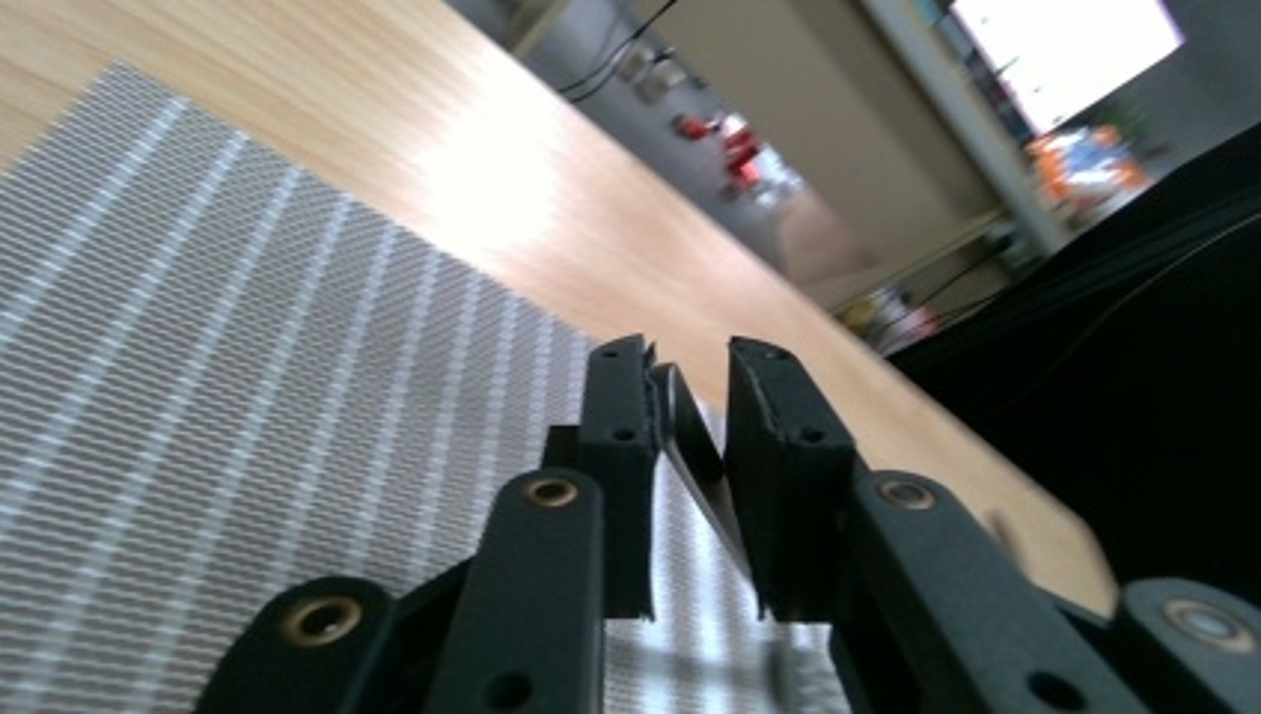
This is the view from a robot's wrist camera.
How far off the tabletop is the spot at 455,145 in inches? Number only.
0.0
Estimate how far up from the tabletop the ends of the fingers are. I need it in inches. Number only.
2.5
